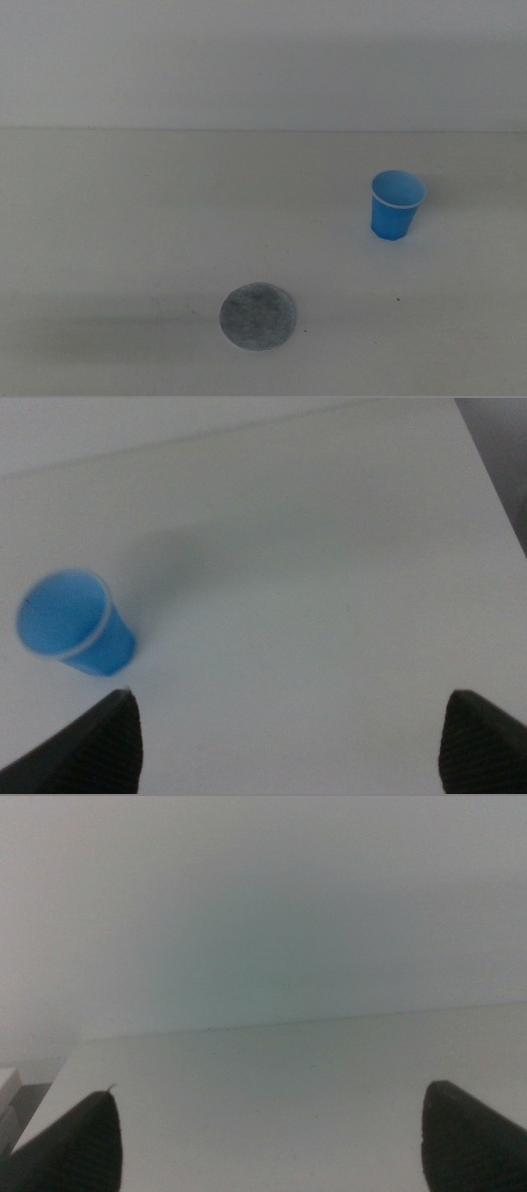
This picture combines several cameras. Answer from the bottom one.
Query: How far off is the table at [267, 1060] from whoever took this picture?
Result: 57.4 cm.
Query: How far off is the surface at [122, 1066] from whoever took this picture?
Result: 59.0 cm.
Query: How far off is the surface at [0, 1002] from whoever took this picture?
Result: 62.8 cm.
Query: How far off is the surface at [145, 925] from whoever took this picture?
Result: 60.1 cm.
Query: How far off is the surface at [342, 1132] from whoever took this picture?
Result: 44.1 cm.
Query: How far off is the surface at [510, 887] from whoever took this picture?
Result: 61.2 cm.
